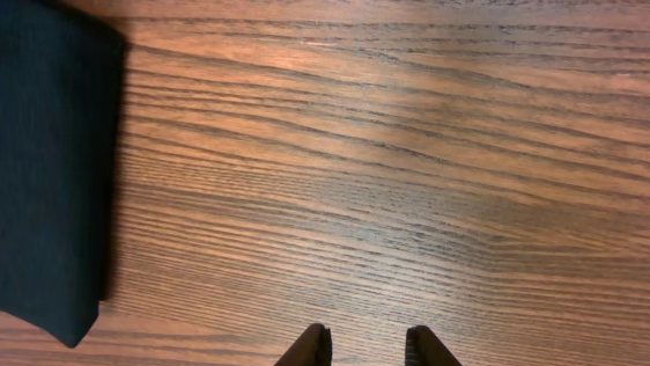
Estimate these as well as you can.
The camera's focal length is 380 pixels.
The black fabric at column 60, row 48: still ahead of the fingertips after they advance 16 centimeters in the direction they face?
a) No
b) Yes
a) No
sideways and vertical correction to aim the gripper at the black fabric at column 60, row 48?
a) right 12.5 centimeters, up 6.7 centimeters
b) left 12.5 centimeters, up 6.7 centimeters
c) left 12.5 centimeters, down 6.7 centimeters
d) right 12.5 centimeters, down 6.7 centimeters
b) left 12.5 centimeters, up 6.7 centimeters
